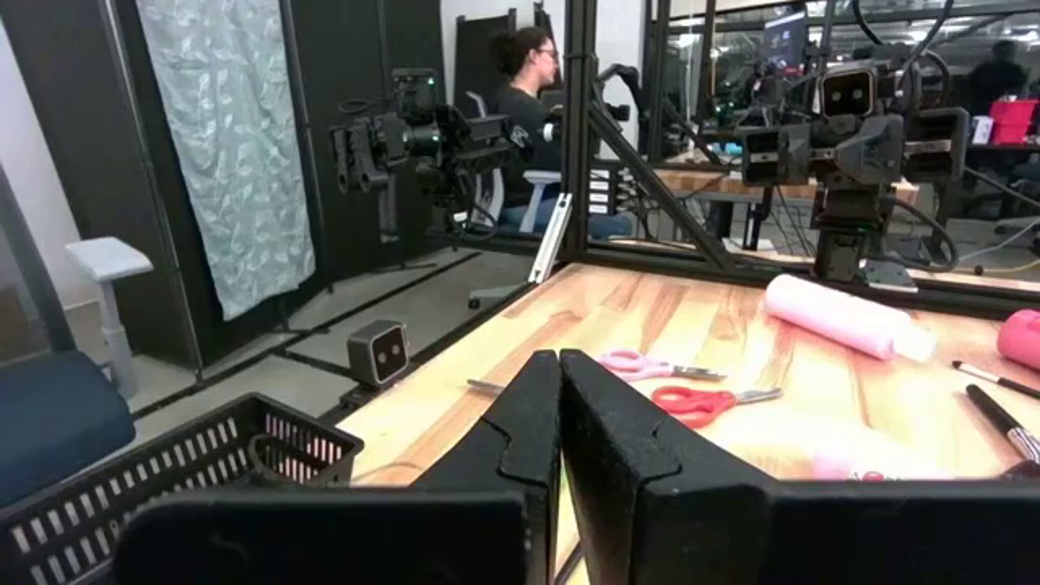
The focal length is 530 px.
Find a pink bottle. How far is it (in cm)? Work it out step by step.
Position in the image: (871, 327)
Edge pixels: (842, 343), (857, 298)
Span in pixels = √((857 - 842)² + (343 - 298)²) = 47 px
Physical span ≈ 4.7 cm
Depth = focal length · physical span / span in pixels = 530 · 4.7 / 47 = 53.0 cm
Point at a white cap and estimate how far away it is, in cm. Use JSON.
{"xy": [915, 340], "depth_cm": 48.3}
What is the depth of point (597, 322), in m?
0.604
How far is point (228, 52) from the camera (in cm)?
209.5
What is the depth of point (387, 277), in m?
3.371
